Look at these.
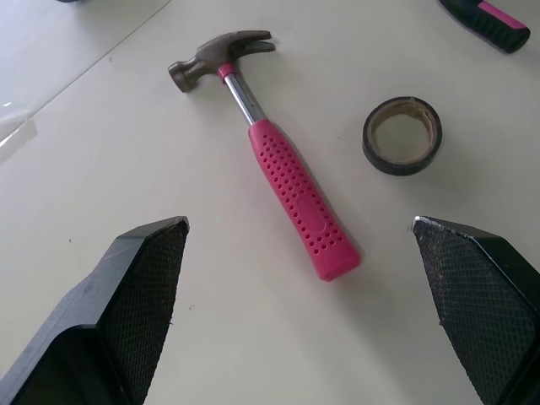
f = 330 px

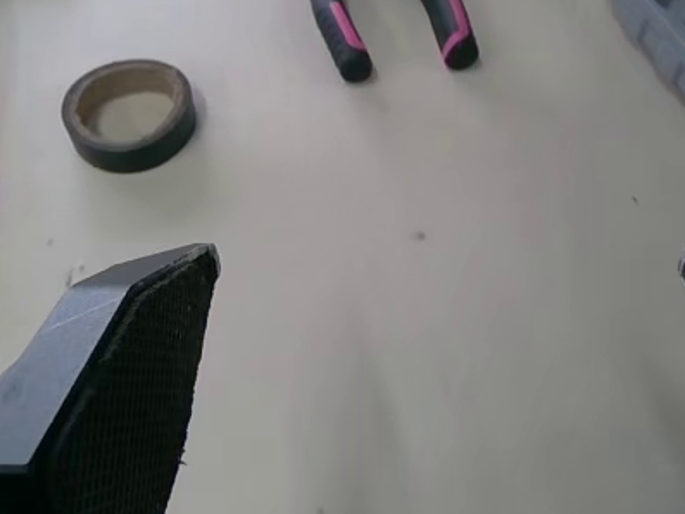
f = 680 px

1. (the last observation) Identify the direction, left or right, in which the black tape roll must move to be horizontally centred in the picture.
right
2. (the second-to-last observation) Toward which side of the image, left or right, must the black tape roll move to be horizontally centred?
left
